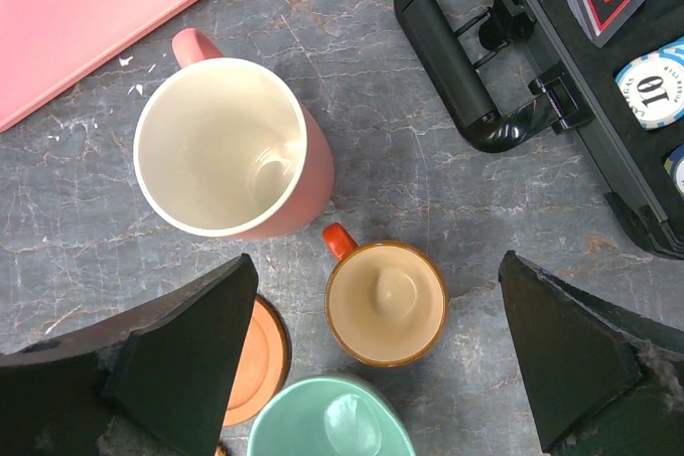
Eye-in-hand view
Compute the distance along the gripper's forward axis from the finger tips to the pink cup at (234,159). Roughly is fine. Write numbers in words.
twelve centimetres
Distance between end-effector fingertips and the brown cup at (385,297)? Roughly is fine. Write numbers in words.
thirteen centimetres
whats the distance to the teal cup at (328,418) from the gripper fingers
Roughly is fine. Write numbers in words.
seventeen centimetres
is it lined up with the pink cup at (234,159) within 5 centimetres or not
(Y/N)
N
